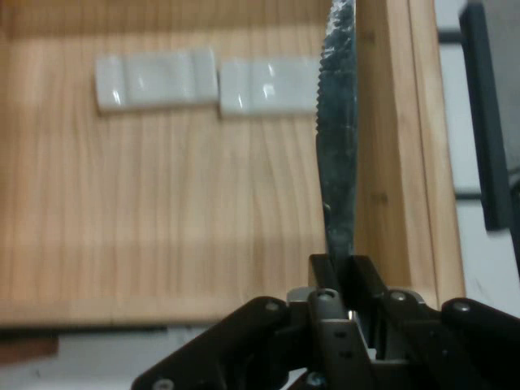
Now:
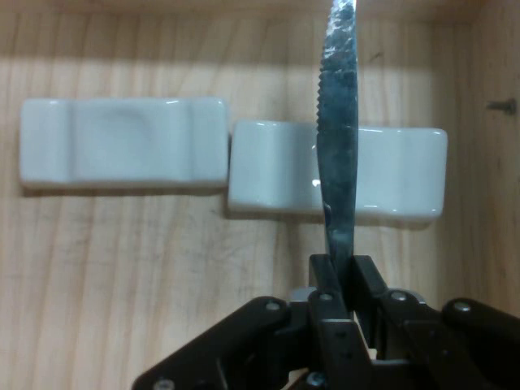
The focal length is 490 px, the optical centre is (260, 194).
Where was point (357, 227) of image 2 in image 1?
[297, 122]
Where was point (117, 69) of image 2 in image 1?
[146, 38]
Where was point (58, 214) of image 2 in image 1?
[120, 126]
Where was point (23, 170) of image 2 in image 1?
[99, 100]
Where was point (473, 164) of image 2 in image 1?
[365, 80]
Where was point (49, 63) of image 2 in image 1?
[104, 37]
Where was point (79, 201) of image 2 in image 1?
[131, 119]
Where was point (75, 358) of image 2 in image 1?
[139, 206]
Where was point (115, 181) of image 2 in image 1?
[153, 103]
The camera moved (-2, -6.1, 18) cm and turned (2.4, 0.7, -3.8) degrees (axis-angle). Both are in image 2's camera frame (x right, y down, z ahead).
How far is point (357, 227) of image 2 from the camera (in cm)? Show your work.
Match in image 1: (297, 122)
Lens distortion: small
With the camera's turn undone = (297, 122) rotated by (-2.4, -0.7, 3.8) degrees = (295, 145)
Disparity in y = 145 - 227 = -82 px
Pixels from centre = 145 - 194 = -49 px
Depth = (focal length * move down - pixels from centre * move ahead) / disparity = (490 * (-6.1) - (-49) * 18) / (-82) = (-2989 - (-882)) / (-82) = -2107 / (-82) = 25.7 cm
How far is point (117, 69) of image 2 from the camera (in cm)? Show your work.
Match in image 1: (146, 38)
Lens distortion: small
With the camera's turn undone = (146, 38) rotated by (-2.4, -0.7, 3.8) degrees = (151, 53)
Disparity in x = 151 - 117 = 34 px
Pixels from centre = 151 - 260 = -109 px
Depth = (focal length * move right - pixels from centre * move ahead) / disparity = (490 * (-2) - (-109) * 18) / 34 = (-980 - (-1962)) / 34 = 982 / 34 = 28.9 cm
